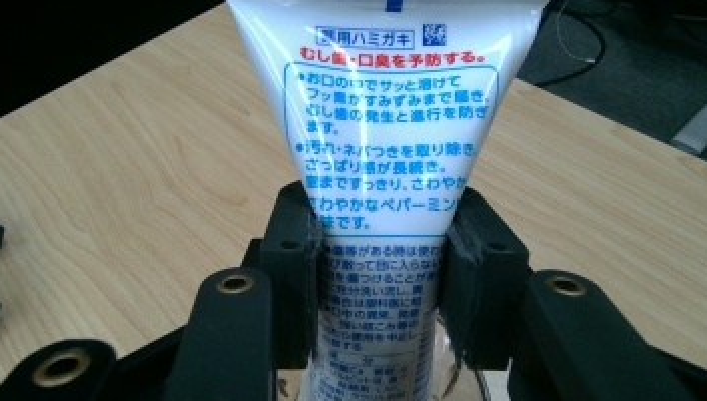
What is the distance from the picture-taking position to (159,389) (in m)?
0.066

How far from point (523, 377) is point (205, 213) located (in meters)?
0.263

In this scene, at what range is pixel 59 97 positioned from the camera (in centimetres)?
39.4

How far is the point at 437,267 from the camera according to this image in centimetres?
9.1

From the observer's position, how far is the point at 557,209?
11.21 inches

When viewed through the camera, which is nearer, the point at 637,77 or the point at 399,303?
the point at 399,303

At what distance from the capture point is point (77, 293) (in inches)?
10.50

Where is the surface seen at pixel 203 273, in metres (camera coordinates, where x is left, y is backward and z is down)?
(0.094, -0.269, 0.046)

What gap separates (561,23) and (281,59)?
1.733 m

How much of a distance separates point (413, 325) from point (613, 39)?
1708mm

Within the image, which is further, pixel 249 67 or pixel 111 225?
pixel 249 67

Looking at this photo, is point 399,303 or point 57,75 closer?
point 399,303

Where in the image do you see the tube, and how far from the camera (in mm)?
[381, 161], 83 mm

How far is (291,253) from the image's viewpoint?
0.247 feet

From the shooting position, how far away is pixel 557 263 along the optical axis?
261 mm

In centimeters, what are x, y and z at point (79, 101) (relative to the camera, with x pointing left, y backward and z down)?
(25.3, -38.9, -9.1)

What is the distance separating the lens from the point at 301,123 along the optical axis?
8.3cm

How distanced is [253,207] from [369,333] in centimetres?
22.4
